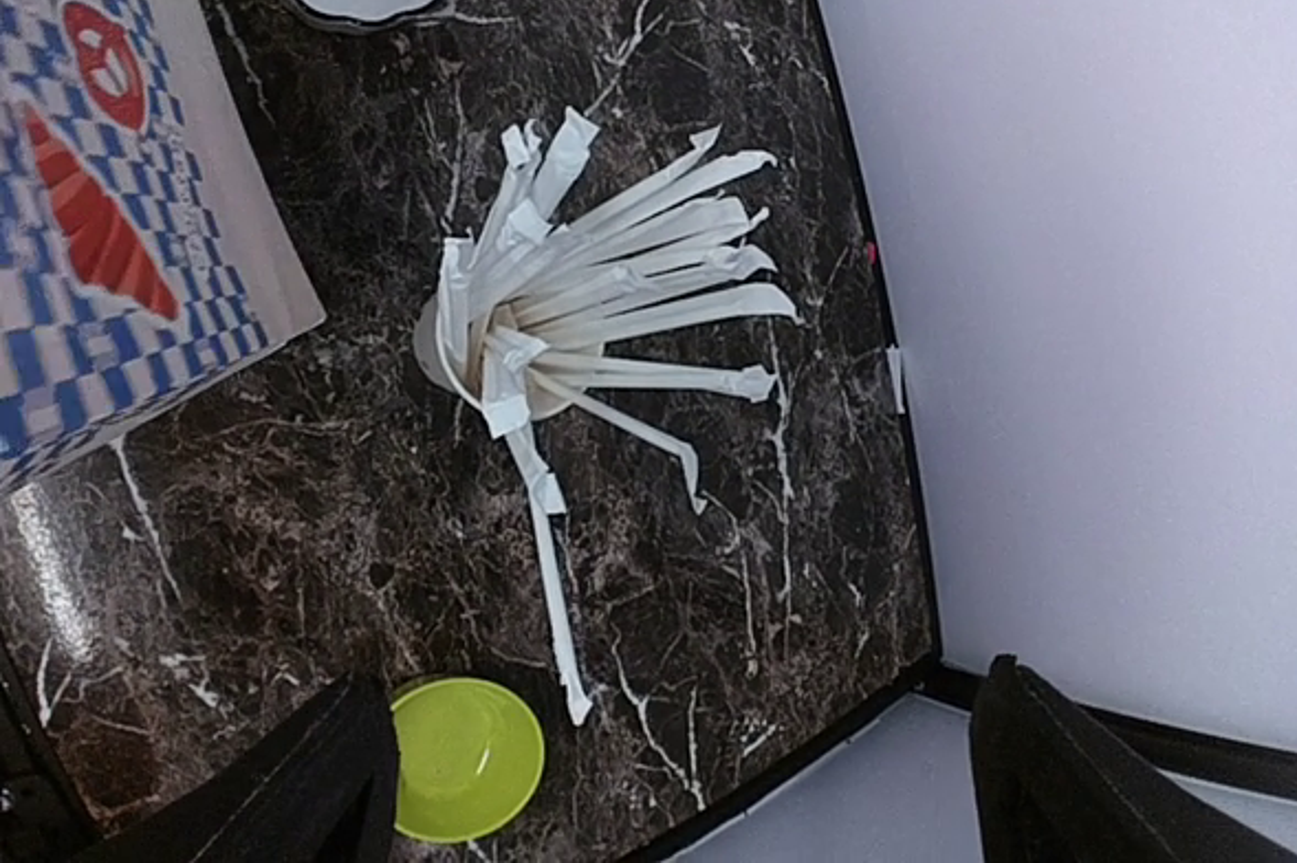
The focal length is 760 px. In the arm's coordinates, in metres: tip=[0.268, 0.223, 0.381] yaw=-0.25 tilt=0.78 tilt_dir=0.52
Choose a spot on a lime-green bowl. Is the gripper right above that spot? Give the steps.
Lime-green bowl: at (465, 760)
Spot straight below the gripper: (316, 461)
Gap right in the image ≈ 0.076 m
Gap up in the image ≈ -0.195 m
Image right, in the arm's axes = (cos(yaw), sin(yaw)) = (cos(-0.25), sin(-0.25)) = (0.969, -0.247)
Image up, in the arm's axes = (-sin(yaw), cos(yaw)) = (0.247, 0.969)
Move = gap right × image right + gap up × image up = 0.076 × (0.969, -0.247) + (-0.195) × (0.247, 0.969) = (0.025, -0.208) m
Goal = tip + move = (0.268, 0.223) + (0.025, -0.208) = (0.293, 0.015) m
Length of the move = √(0.025² + (-0.208)²) = 0.209 m
Lined up (within 0.02 m)? 0.209 ≥ 0.02, so no
